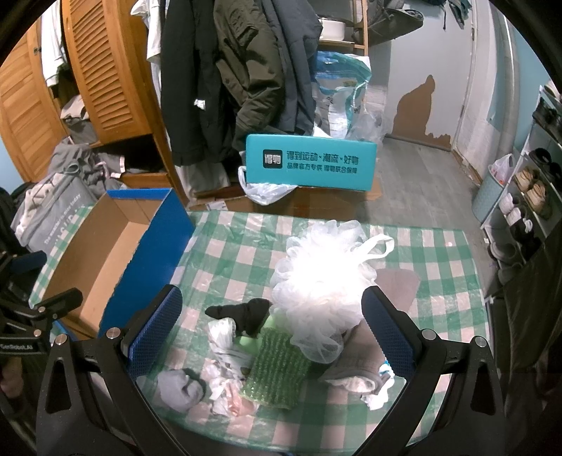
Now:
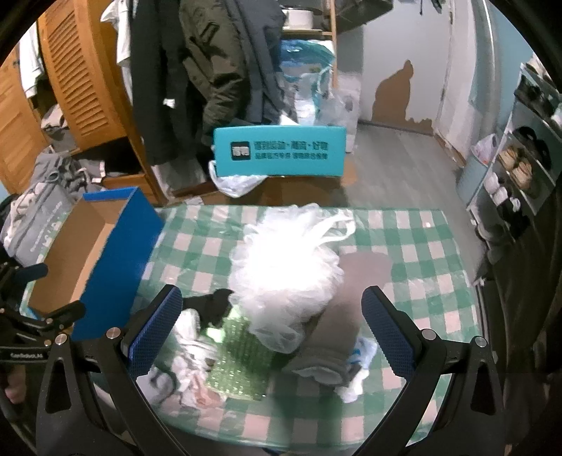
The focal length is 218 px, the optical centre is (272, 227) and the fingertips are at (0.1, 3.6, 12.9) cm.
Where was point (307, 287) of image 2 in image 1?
[349, 301]
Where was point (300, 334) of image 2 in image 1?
[341, 345]
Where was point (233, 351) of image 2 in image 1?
[271, 361]
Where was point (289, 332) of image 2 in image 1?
[331, 344]
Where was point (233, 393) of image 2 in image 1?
[267, 402]
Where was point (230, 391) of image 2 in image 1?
[264, 400]
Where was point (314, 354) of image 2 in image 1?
[349, 364]
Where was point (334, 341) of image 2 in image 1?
[369, 352]
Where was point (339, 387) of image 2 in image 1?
[368, 395]
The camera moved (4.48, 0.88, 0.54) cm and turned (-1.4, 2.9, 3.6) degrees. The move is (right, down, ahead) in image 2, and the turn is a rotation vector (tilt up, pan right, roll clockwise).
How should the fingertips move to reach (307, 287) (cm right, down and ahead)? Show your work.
Same point in image 1: (349, 301)
Lens distortion: too large to triangulate
Depth by eye ≈ 23.1 cm
Right of the camera ≈ 3.9 cm
Down from the camera ≈ 6.7 cm
Offset = (right, down, depth) - fingertips = (3.9, 6.7, 23.1) - (0.1, 3.6, 12.9) = (3.8, 3.1, 10.2) cm
Between the fingers? no
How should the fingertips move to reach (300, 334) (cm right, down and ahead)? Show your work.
Same point in image 1: (341, 345)
Lens distortion: too large to triangulate
Depth by eye ≈ 20.9 cm
Right of the camera ≈ 3.0 cm
Down from the camera ≈ 11.4 cm
Offset = (right, down, depth) - fingertips = (3.0, 11.4, 20.9) - (0.1, 3.6, 12.9) = (2.9, 7.8, 8.0) cm
Between the fingers? no
